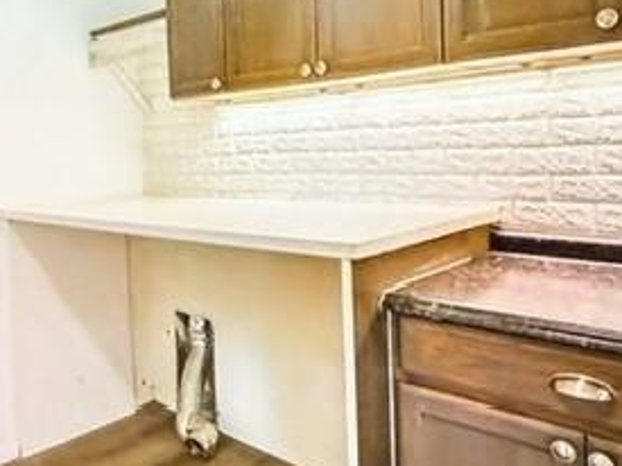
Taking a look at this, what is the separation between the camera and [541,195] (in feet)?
5.81

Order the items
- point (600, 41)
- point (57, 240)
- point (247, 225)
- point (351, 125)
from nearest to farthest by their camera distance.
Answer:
point (600, 41), point (247, 225), point (351, 125), point (57, 240)

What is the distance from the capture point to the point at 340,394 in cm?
230

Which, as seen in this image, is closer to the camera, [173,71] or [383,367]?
[383,367]

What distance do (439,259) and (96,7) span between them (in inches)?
76.6

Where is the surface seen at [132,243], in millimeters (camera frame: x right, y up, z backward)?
(-853, -41, -2870)

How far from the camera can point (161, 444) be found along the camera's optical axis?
8.75 feet

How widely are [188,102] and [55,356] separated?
1.23 meters

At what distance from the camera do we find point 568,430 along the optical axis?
4.01ft

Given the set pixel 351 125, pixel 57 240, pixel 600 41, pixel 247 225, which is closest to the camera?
pixel 600 41

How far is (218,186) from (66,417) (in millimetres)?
1197

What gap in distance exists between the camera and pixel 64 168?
8.46 ft

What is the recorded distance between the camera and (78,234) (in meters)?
2.65

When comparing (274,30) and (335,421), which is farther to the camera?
(335,421)

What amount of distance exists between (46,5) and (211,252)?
1.26m

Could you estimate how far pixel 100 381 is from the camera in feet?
9.19

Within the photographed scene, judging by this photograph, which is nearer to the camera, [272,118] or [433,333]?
[433,333]

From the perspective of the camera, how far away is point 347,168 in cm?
219

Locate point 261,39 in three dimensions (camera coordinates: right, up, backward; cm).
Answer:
(-16, 61, -188)

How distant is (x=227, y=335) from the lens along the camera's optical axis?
262 cm

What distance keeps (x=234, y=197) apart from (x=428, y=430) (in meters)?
1.38

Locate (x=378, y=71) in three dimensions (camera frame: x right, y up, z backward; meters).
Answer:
(0.17, 0.44, -1.66)

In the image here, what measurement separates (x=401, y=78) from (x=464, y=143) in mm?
292
